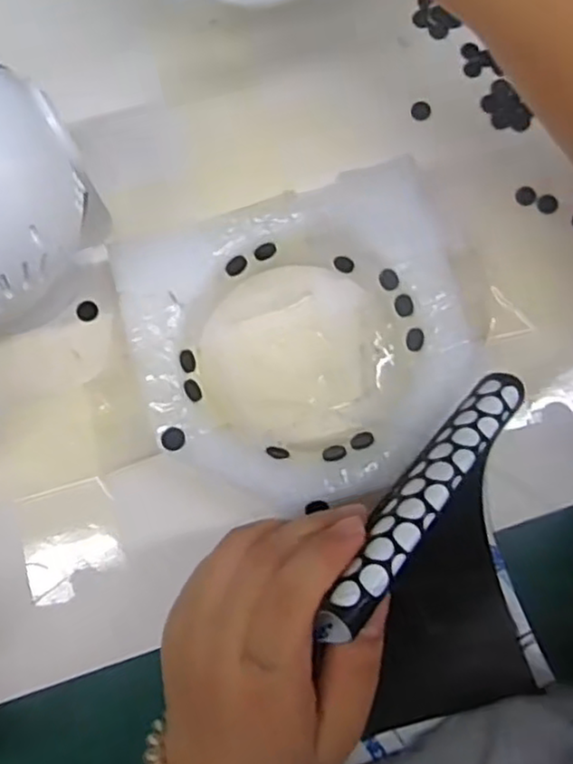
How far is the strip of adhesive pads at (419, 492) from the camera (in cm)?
24.9
